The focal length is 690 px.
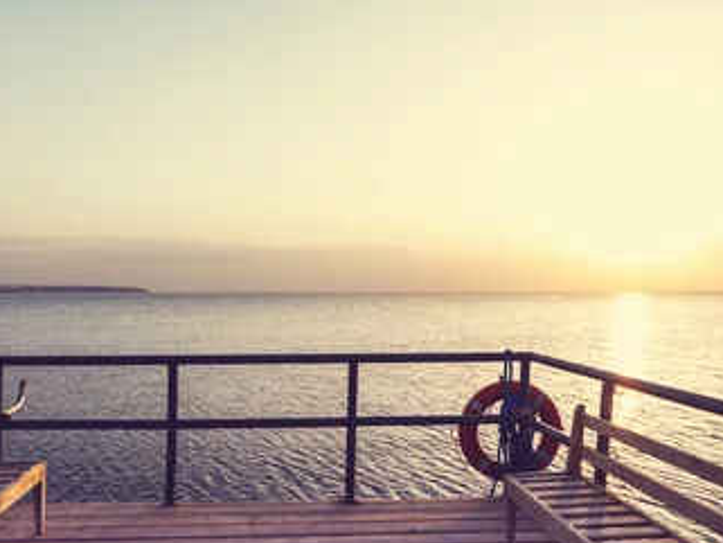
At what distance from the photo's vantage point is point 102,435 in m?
18.0

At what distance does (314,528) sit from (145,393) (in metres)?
22.6

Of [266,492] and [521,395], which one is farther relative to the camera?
[266,492]

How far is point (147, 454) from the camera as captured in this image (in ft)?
53.8

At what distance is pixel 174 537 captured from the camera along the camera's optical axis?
14.1ft

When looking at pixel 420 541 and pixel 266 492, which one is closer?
pixel 420 541

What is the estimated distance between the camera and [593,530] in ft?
11.0

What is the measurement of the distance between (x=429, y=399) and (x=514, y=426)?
1971 centimetres

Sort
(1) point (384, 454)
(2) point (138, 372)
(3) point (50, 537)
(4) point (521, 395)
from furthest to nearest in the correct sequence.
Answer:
(2) point (138, 372) > (1) point (384, 454) > (4) point (521, 395) > (3) point (50, 537)

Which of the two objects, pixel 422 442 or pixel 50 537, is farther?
pixel 422 442

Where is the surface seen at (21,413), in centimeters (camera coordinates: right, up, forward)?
(-1076, -453, 2115)

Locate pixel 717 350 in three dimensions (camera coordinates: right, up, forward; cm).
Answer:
(2680, -614, 5224)

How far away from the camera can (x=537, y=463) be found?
5541mm

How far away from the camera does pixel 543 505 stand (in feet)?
12.1

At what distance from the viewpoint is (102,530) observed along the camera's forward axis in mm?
4404

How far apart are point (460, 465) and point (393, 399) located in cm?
929

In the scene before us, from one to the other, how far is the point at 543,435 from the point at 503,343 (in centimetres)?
5111

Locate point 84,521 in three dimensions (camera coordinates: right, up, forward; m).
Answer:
(-1.92, -1.74, 4.58)

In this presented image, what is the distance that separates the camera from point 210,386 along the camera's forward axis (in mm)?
26531

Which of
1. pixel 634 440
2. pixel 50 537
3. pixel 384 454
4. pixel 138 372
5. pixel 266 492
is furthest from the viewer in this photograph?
pixel 138 372

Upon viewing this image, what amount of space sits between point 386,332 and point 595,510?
209ft

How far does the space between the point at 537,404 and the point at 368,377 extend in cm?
2541

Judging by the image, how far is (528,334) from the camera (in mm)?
69254
